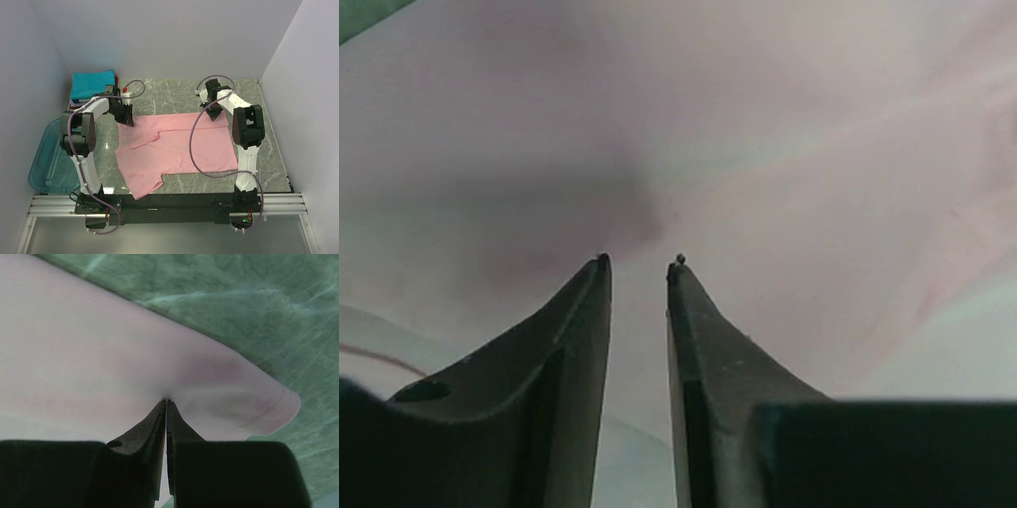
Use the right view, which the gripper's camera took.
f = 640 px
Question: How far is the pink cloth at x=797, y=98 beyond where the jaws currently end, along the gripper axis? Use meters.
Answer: 0.034

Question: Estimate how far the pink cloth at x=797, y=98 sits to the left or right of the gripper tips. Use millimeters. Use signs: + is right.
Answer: 37

